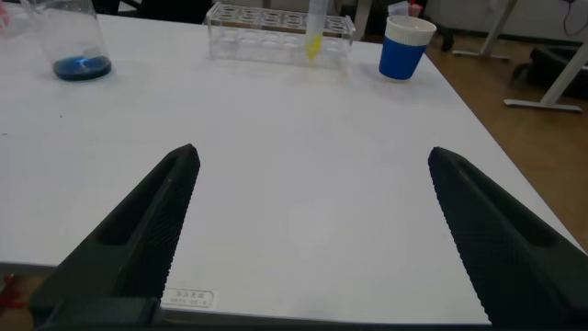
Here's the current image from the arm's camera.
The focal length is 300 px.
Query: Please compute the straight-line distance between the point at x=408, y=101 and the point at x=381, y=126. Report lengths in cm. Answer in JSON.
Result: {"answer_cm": 9.4}
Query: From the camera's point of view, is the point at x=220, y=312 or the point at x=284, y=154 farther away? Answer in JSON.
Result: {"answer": "point at x=284, y=154"}
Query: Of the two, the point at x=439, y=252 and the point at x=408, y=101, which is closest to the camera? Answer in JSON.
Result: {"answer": "point at x=439, y=252"}
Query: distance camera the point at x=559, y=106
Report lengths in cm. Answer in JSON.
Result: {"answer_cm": 206.9}
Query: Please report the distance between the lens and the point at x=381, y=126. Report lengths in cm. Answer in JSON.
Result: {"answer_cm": 40.8}
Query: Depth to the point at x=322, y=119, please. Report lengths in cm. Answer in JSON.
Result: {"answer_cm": 40.6}
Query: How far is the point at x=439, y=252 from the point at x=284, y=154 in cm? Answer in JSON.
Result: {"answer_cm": 18.7}
